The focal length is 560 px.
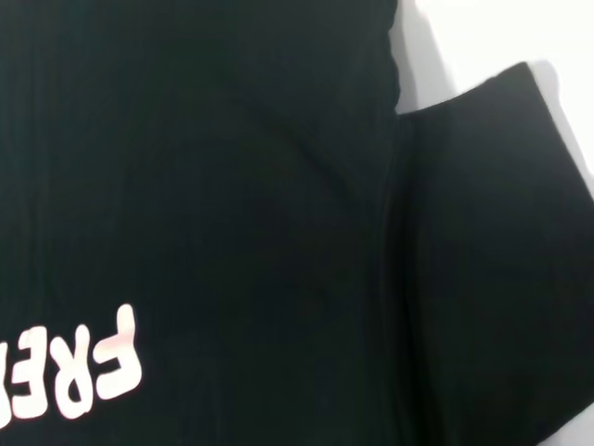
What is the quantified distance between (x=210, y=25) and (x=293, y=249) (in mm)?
154

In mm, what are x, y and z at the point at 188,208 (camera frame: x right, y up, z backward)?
(-63, 9, -311)

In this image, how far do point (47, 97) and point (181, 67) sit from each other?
0.444 ft

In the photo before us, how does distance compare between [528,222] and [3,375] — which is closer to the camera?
[528,222]

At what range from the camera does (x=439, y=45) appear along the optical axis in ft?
0.825

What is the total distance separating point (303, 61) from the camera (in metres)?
0.288

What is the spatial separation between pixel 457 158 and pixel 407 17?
0.077 m

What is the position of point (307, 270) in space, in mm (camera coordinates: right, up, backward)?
(2, -21, -259)

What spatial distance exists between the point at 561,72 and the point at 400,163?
70 mm

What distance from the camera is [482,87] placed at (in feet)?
0.766

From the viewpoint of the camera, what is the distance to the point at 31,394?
351 mm

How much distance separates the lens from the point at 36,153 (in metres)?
0.406

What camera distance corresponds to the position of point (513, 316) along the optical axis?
0.208 m

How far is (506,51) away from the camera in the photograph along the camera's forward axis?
0.234 metres

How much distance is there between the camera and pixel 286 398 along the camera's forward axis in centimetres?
25.1

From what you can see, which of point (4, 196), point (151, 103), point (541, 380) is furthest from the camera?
point (4, 196)

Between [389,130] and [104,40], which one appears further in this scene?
[104,40]

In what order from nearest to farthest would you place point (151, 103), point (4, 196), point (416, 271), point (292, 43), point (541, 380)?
1. point (541, 380)
2. point (416, 271)
3. point (292, 43)
4. point (151, 103)
5. point (4, 196)

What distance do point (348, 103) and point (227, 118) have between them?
77 millimetres

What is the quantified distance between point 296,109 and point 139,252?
12.4 centimetres

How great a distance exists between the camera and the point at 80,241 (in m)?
0.357

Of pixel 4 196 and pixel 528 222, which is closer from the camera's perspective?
pixel 528 222

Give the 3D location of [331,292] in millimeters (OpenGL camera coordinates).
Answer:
(13, -30, -250)
